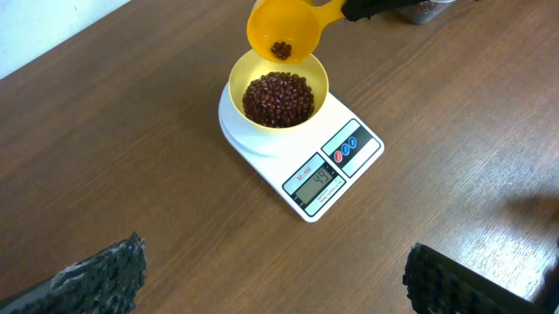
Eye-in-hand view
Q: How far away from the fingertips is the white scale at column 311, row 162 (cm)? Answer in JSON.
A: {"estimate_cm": 28.2}
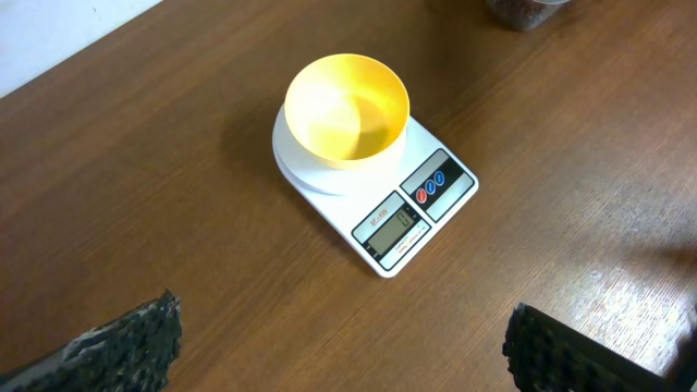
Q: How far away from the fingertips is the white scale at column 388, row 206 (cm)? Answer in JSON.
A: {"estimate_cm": 28.3}
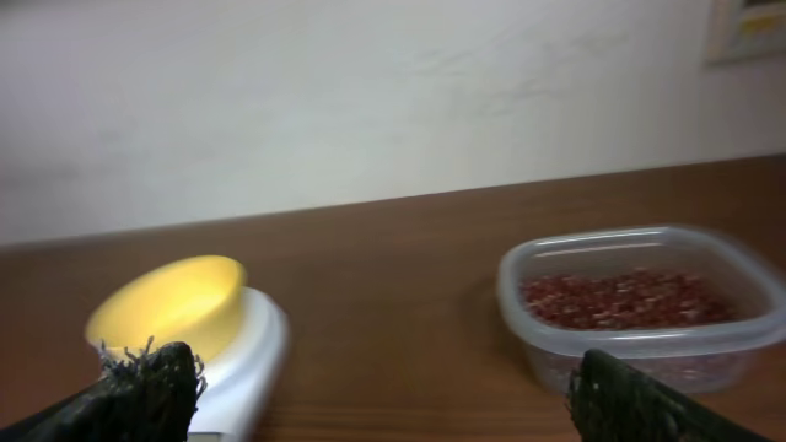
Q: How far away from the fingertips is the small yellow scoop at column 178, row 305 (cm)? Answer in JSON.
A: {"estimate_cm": 35.5}
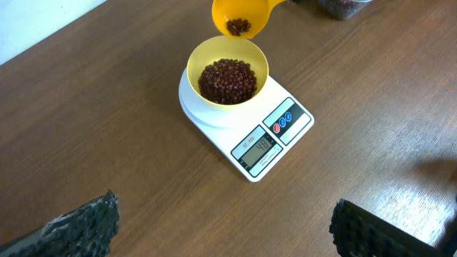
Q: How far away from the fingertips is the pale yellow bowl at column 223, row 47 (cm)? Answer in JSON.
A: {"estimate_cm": 32.3}
